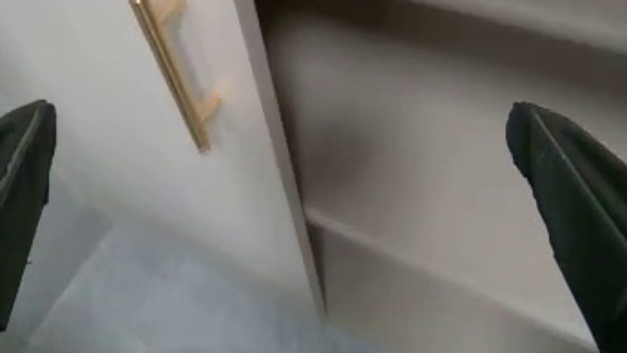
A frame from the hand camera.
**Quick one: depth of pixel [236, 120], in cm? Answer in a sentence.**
The camera sees pixel [236, 120] at a depth of 42.4 cm.

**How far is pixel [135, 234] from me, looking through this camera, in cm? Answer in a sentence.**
The camera sees pixel [135, 234] at a depth of 102.0 cm.

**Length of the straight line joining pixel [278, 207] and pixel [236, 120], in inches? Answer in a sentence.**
The distance separating pixel [278, 207] and pixel [236, 120] is roughly 5.2 in.

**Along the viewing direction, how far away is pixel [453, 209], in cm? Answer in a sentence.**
The range from the camera to pixel [453, 209] is 53.9 cm.

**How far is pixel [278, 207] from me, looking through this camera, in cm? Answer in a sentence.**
Relative to the camera, pixel [278, 207] sits at a depth of 53.5 cm.

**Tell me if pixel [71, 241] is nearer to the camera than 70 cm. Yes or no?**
no

